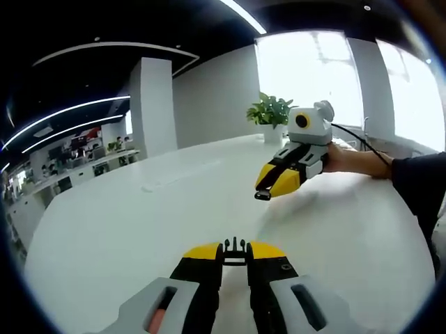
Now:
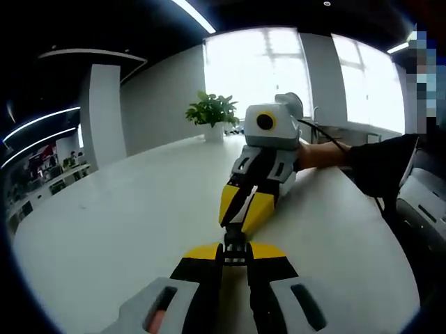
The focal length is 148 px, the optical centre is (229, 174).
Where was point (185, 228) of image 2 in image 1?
[281, 219]
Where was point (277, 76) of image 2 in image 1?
[329, 82]
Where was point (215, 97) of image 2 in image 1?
[276, 99]
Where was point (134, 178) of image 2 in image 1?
[204, 169]
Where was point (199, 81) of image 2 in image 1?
[253, 80]
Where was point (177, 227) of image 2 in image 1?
[273, 218]
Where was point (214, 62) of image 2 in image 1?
[268, 63]
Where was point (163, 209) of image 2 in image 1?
[252, 201]
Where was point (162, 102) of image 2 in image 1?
[216, 98]
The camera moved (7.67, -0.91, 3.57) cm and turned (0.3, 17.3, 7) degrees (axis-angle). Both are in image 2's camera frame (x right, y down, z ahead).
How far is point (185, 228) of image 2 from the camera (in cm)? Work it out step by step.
In image 1: (281, 219)
Lens distortion: too large to triangulate
Depth ≈ 17.4 cm
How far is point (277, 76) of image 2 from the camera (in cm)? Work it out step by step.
In image 1: (329, 82)
Lens distortion: too large to triangulate
Depth ≈ 188.2 cm
